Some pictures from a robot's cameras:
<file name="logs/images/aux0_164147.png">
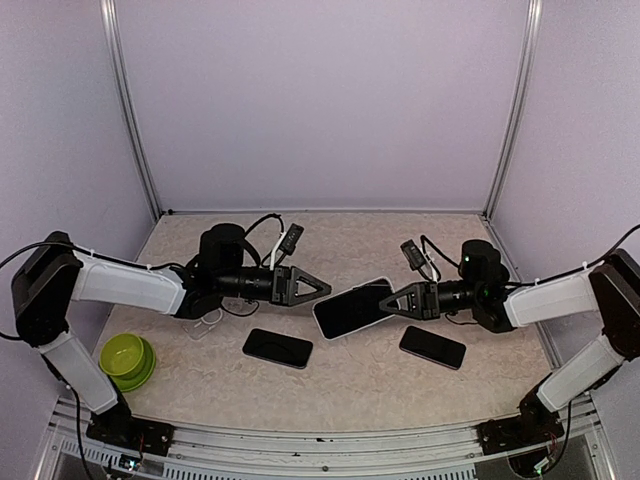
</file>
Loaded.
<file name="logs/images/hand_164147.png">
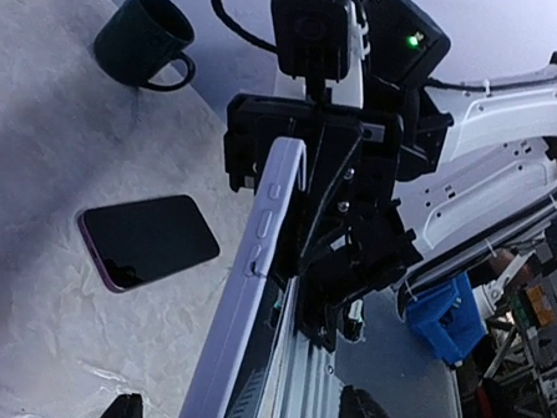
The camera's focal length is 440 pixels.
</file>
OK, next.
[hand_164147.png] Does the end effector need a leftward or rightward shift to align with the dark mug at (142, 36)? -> left
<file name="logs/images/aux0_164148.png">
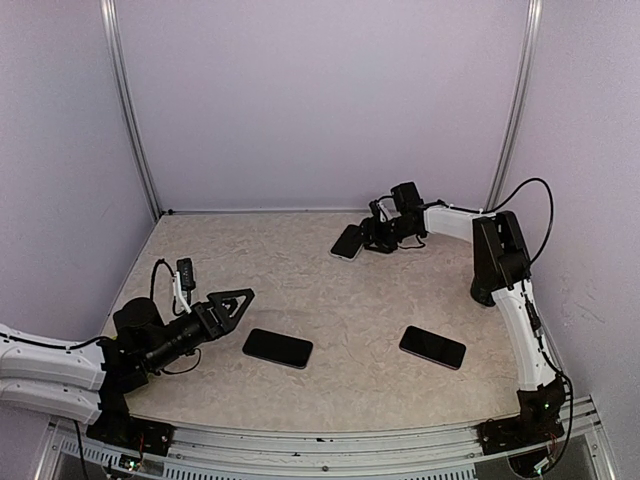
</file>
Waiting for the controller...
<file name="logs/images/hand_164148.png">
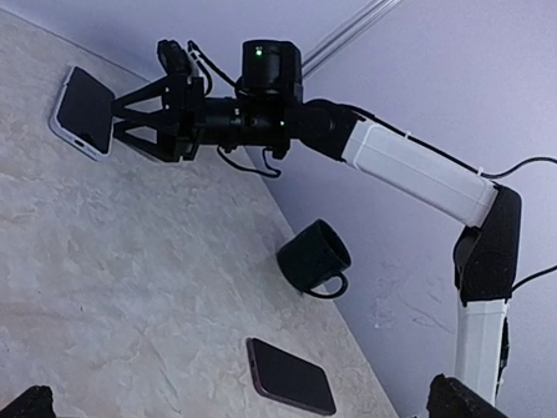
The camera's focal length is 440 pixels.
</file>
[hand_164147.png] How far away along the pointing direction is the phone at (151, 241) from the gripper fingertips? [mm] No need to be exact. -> approx. 254 mm
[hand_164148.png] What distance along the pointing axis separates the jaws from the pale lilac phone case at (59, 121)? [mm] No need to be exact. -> approx. 353 mm
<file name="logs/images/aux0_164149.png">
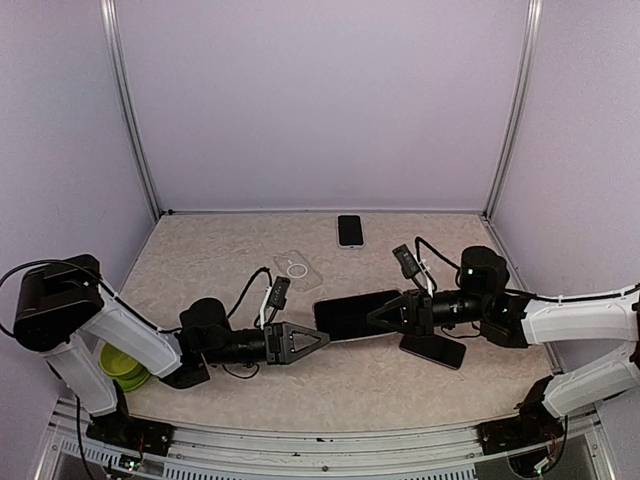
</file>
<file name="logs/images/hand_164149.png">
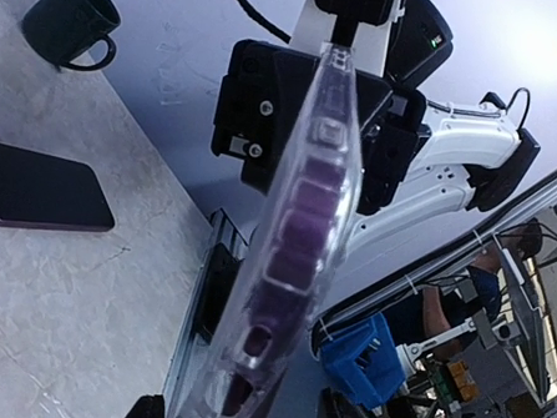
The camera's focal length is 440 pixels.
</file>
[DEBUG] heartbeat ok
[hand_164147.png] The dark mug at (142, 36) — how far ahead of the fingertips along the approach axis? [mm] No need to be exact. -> approx. 406 mm
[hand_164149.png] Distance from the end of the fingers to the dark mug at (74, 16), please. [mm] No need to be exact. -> approx. 448 mm
